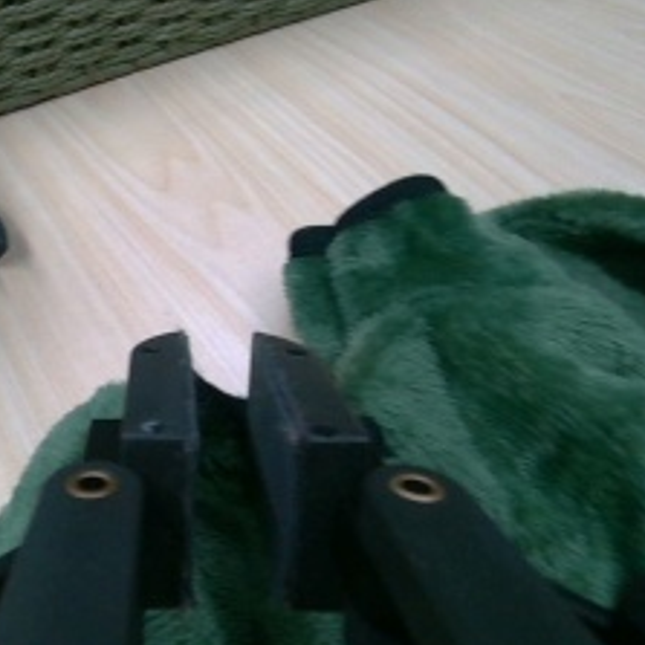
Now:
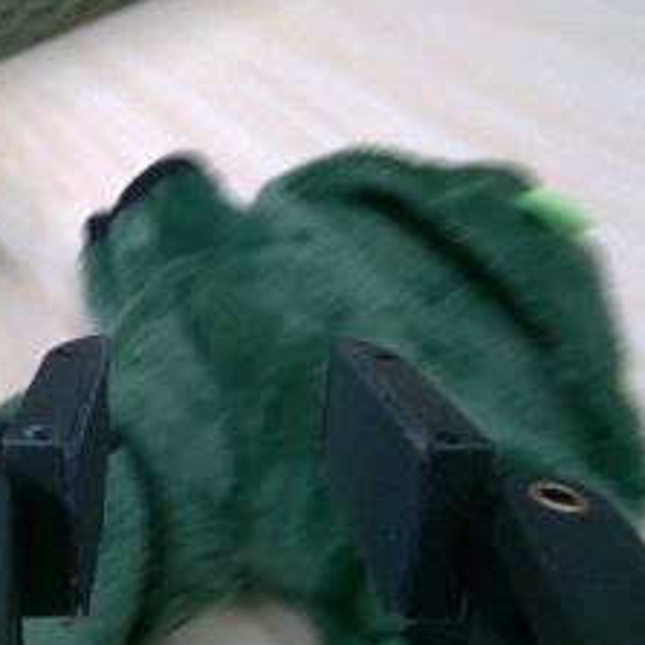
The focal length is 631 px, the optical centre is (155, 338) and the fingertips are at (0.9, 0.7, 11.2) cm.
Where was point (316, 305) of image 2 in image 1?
[601, 357]
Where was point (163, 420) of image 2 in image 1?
[430, 449]
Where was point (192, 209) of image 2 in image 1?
[443, 237]
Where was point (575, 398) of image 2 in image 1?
out of view
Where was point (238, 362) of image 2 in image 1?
[503, 405]
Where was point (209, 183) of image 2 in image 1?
[460, 213]
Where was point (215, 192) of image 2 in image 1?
[469, 222]
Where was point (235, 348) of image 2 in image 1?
[509, 388]
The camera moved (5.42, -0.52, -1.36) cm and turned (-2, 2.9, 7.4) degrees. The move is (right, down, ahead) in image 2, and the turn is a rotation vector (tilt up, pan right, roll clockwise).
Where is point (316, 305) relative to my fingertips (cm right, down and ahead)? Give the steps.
Same point in image 1: (601, 357)
Lens distortion: small
Without the rotation = (601, 357) rotated by (2, -2.9, -7.4) degrees = (553, 281)
Parallax in x = 553 − 316 = 237 px
Pixels from centre = 553 − 155 = 398 px
Depth = (focal length × move right − pixels from centre × move ahead) ÷ parallax = (631 × 5.42 − 398 × (-1.36)) ÷ 237 = (3420.02 − (-541.28)) ÷ 237 = 3961.3 ÷ 237 = 16.7 cm
Right of the camera = (x − centre x) × depth ÷ focal length = (316 − 155) × 16.7 ÷ 631 = 4.3 cm
Down from the camera = (y − centre y) × depth ÷ focal length = (305 − 338) × 16.7 ÷ 631 = -0.9 cm
From the fingertips = (right, down, depth) − fingertips = (4.3, -0.9, 16.7) − (0.9, 0.7, 11.2) = (3.4, -1.6, 5.5) cm
Would closing now pinch that exact spot? no
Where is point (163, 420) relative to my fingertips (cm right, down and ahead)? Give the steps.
Same point in image 1: (430, 449)
Lens distortion: small
Without the rotation = (430, 449) rotated by (2, -2.9, -7.4) degrees = (402, 391)
Parallax in x = 402 − 163 = 239 px
Pixels from centre = 402 − 155 = 247 px
Depth = (focal length × move right − pixels from centre × move ahead) ÷ parallax = (631 × 5.42 − 247 × (-1.36)) ÷ 239 = (3420.02 − (-335.92)) ÷ 239 = 3755.94 ÷ 239 = 15.7 cm
Right of the camera = (x − centre x) × depth ÷ focal length = (163 − 155) × 15.7 ÷ 631 = 0.2 cm
Down from the camera = (y − centre y) × depth ÷ focal length = (420 − 338) × 15.7 ÷ 631 = 2.0 cm
From the fingertips = (right, down, depth) − fingertips = (0.2, 2.0, 15.7) − (0.9, 0.7, 11.2) = (-0.7, 1.3, 4.5) cm
Would closing now pinch that exact spot? no
